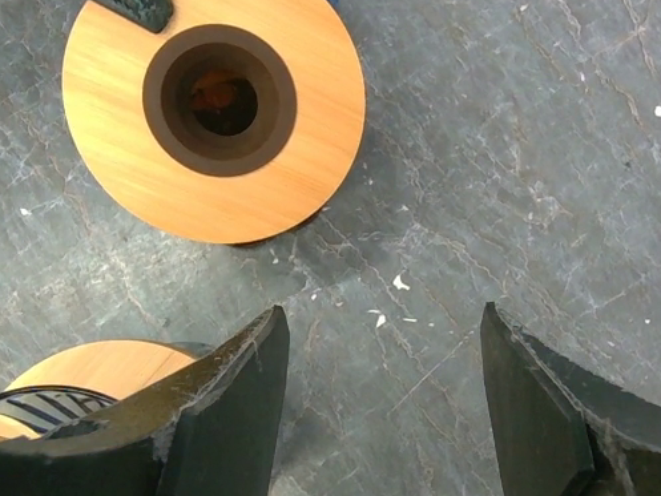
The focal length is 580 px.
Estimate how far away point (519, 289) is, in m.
0.352
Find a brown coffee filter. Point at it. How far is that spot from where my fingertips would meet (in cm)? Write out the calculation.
Where the fingertips would meet: at (384, 320), depth ≈ 15.0 cm
Brown coffee filter: at (216, 107), depth ≈ 25.9 cm
Ahead = object depth − fingertip depth = 25.9 − 15.0 = 10.9 cm
Right of the fingertips ≈ -7.7 cm
Down from the fingertips ≈ -8.4 cm
Straight-line distance = √(ahead² + right² + down²) = √(10.9² + (-7.7)² + (-8.4)²) = 15.8 cm
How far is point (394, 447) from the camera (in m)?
0.337
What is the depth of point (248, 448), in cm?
10.6
